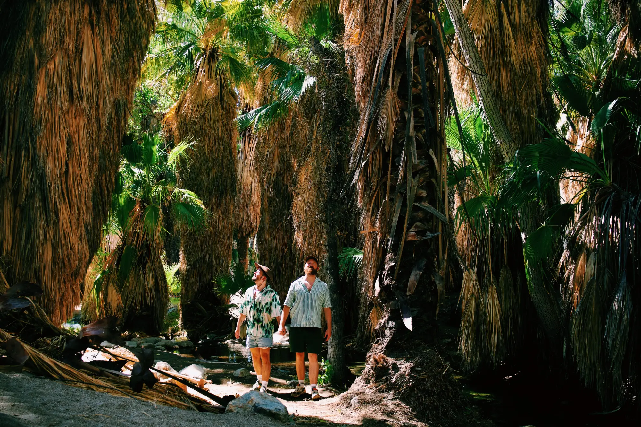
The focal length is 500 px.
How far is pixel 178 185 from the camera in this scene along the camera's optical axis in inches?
540

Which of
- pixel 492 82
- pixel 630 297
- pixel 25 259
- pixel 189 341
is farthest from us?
pixel 189 341

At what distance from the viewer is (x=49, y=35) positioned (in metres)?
4.76

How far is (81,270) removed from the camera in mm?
5031

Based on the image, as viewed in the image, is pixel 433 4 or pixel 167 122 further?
pixel 167 122

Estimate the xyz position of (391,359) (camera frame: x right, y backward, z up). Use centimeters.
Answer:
(73, -512, -150)

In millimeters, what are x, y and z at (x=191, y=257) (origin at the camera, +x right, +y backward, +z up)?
(-3530, -13609, -1191)

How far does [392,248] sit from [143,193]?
841cm

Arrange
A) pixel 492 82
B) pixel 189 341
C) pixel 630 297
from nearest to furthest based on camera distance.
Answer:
pixel 630 297
pixel 492 82
pixel 189 341

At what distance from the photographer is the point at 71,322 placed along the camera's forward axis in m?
16.5

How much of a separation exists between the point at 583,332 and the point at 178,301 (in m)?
14.8

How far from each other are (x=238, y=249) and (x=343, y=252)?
989 cm

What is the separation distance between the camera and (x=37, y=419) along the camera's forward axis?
105 inches

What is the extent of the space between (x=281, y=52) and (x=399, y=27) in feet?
23.1

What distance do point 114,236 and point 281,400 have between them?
345 inches

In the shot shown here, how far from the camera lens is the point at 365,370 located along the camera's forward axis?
5.29 m

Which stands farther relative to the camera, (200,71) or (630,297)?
(200,71)

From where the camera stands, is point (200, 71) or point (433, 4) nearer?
point (433, 4)

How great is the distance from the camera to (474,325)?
792 cm

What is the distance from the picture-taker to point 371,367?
17.1 ft

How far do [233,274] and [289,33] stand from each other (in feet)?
20.8

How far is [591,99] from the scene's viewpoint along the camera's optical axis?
6742mm

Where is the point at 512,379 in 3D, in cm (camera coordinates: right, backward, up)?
(342, -882, -294)
